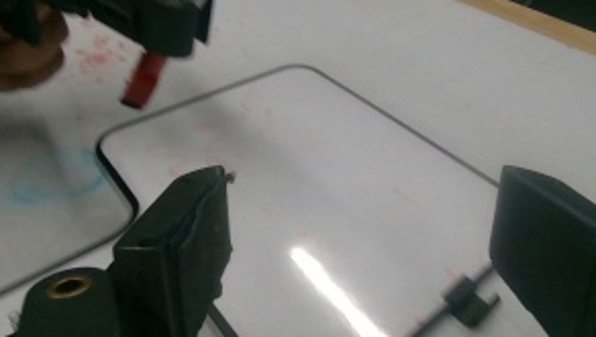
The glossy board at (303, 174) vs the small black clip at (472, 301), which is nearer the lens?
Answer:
the small black clip
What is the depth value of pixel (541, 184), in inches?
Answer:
Maybe 3.3 inches.
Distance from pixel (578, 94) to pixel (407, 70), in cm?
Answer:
12.6 centimetres or so.
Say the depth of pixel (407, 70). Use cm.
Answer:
Depth: 33.5 centimetres.
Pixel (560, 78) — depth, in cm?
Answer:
Pixel (560, 78) sits about 32.9 centimetres away.
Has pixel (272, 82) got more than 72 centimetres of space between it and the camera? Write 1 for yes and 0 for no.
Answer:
0
